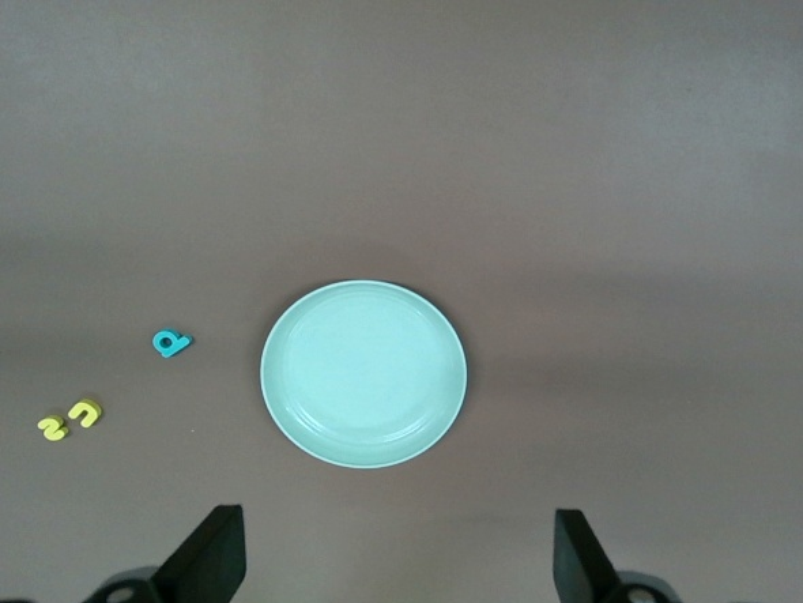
Measured at the fingertips, my distance to the round pale mint-green plate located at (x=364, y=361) is 371 mm.
